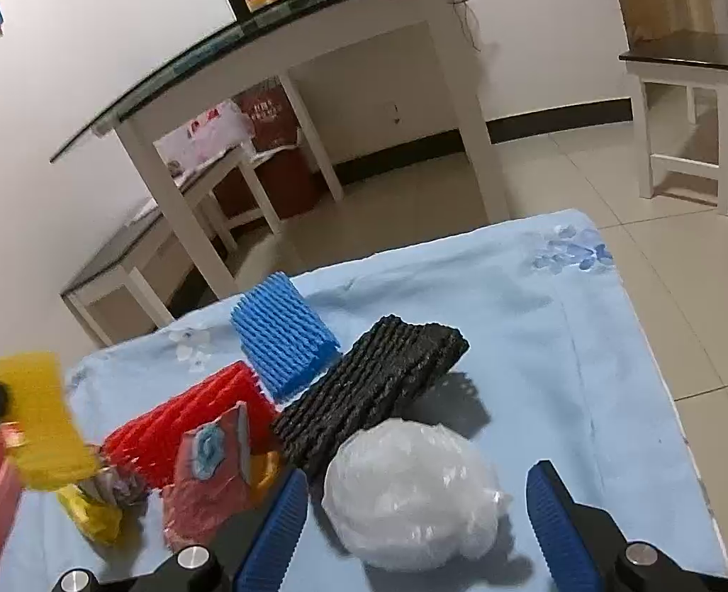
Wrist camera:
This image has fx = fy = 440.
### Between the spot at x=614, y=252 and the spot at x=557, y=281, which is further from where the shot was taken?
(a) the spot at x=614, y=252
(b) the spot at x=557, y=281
a

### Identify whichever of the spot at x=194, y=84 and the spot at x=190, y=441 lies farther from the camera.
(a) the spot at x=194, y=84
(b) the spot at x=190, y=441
a

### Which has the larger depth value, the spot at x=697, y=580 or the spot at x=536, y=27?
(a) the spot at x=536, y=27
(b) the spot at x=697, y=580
a

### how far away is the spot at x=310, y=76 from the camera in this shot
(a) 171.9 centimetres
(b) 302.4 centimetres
a

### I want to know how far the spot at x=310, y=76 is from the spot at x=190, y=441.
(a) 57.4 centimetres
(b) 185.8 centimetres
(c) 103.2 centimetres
b

